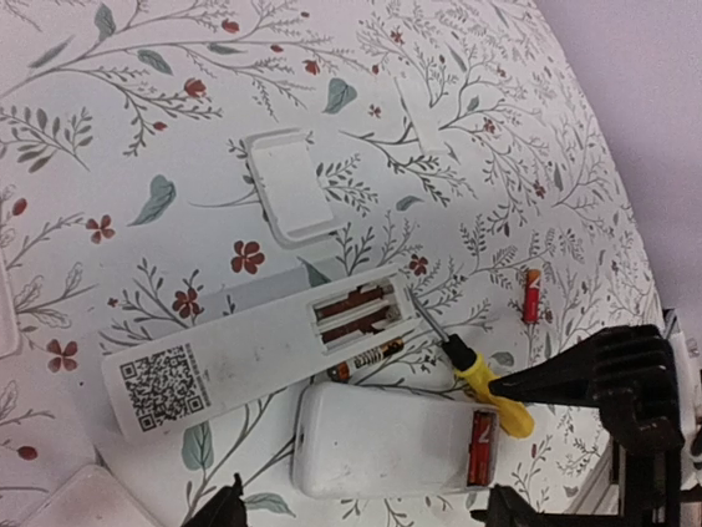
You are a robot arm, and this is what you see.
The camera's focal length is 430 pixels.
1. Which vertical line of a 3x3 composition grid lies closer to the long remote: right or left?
Left
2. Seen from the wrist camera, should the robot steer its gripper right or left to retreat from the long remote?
Right
